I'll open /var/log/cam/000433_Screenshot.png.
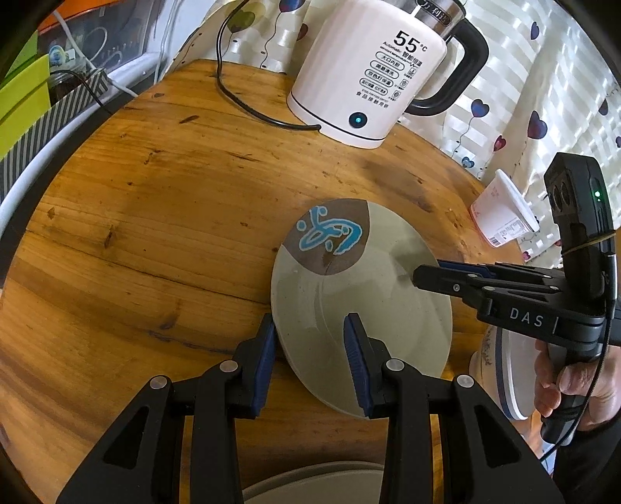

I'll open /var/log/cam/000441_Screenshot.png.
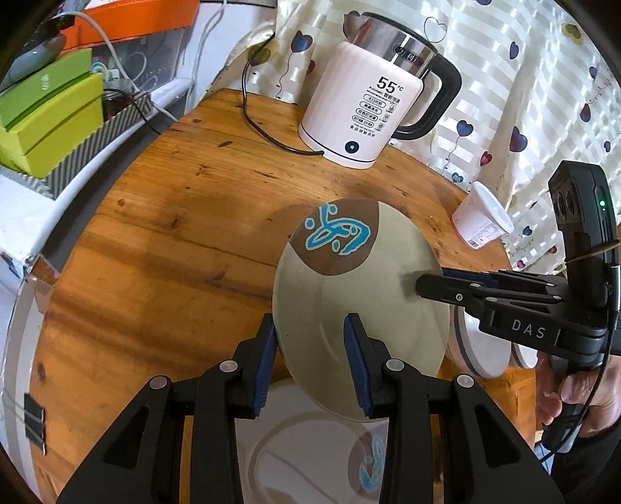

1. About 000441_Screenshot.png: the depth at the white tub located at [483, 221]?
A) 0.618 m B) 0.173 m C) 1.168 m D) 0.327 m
D)
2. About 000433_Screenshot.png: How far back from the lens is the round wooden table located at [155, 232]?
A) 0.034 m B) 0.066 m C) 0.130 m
C)
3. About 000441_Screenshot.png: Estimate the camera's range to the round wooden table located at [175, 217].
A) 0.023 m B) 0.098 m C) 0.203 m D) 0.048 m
C)
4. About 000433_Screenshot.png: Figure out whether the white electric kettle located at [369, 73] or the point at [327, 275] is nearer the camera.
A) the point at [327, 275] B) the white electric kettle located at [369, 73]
A)
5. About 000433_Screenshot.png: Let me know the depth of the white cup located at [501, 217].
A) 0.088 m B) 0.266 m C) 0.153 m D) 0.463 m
B)
